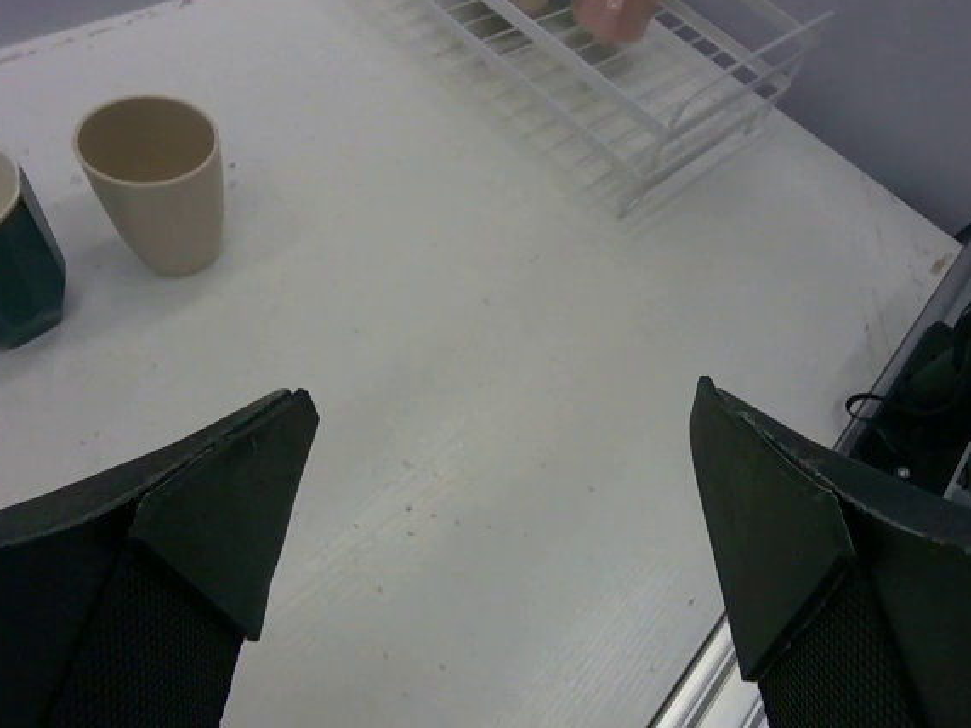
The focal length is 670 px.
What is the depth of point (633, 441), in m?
0.480
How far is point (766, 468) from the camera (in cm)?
10.7
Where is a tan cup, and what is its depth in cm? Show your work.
Pixel: (147, 150)
Edges: (125, 99), (208, 265)
Apparent span = √((208 - 125)² + (265 - 99)²) = 186 px
Physical span ≈ 11.5 cm
Distance = focal length · physical span / apparent span = 670 · 11.5 / 186 = 41.4 cm
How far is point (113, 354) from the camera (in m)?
0.423
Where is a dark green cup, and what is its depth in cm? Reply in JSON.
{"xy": [17, 255], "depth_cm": 35.5}
